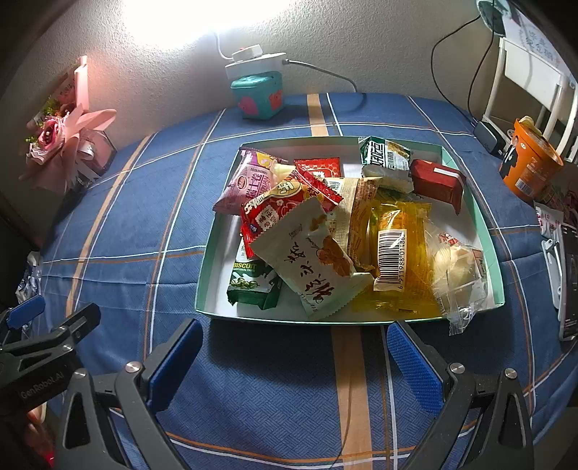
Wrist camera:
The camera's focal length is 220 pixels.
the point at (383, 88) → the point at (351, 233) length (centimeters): 46.3
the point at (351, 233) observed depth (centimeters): 17.4
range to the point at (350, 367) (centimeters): 16.6
